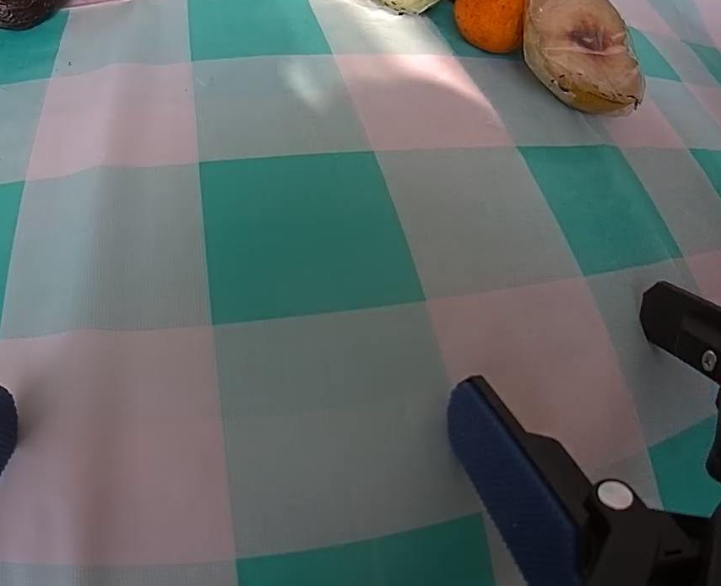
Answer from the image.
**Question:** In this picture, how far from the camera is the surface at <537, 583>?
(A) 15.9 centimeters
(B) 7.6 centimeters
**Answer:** (B)

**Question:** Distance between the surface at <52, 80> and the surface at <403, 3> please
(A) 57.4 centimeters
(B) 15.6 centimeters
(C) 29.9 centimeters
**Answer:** (B)

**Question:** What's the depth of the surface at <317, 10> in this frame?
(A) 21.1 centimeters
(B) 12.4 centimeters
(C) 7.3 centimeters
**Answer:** (A)

